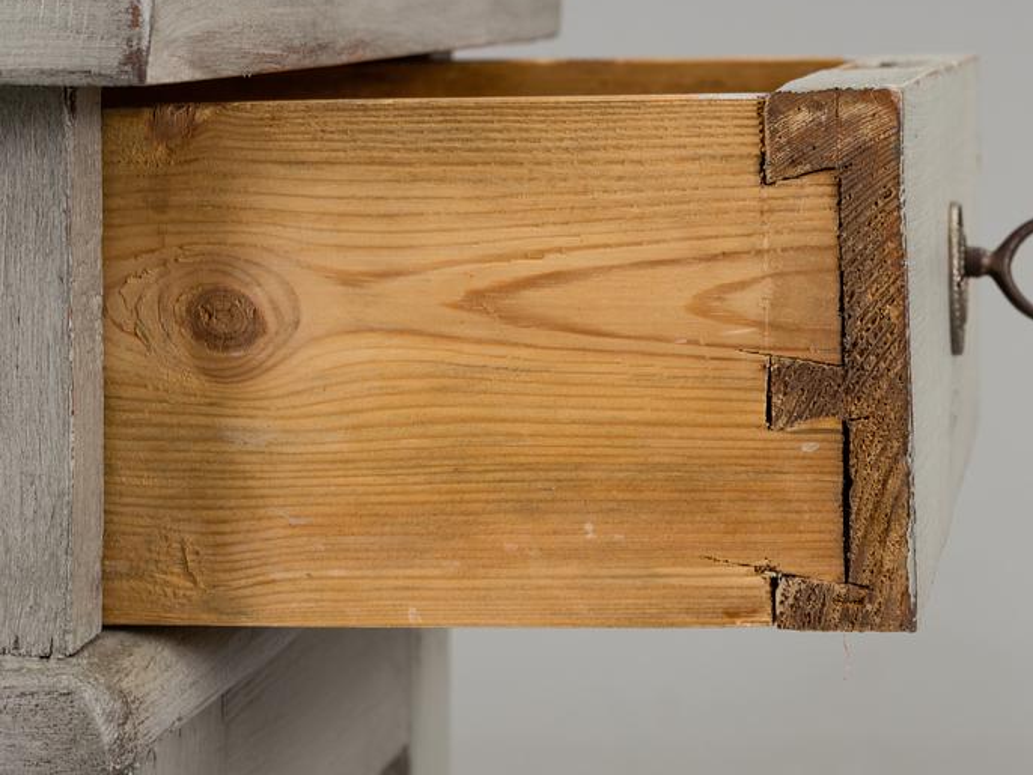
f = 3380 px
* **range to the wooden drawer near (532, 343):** 83 centimetres
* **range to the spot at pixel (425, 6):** 102 centimetres
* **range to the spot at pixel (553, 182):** 82 centimetres
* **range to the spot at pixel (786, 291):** 81 centimetres
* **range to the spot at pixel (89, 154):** 82 centimetres
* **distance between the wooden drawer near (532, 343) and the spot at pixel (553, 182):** 4 centimetres
